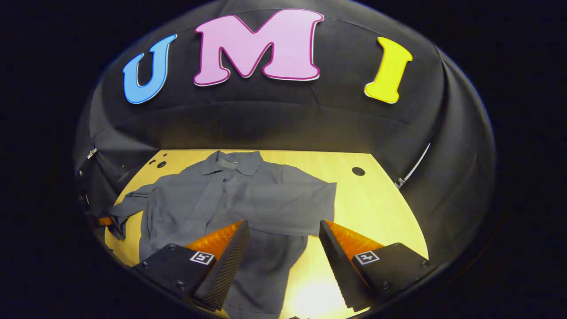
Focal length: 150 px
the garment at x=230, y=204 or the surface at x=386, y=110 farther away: surface at x=386, y=110
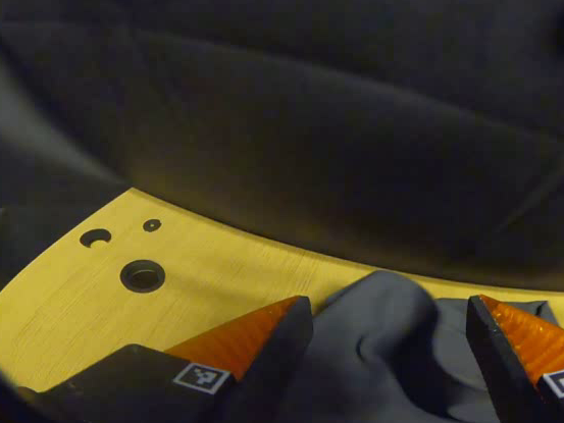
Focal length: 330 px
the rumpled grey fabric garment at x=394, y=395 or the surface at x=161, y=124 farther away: surface at x=161, y=124
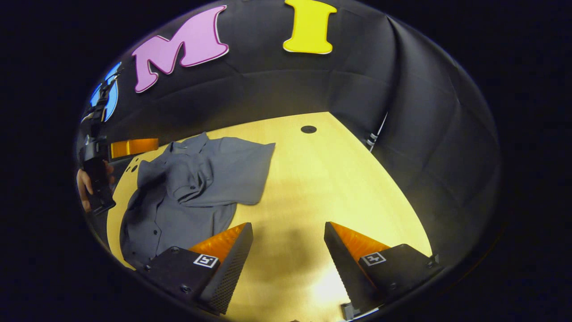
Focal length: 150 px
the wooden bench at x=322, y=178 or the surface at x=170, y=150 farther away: surface at x=170, y=150
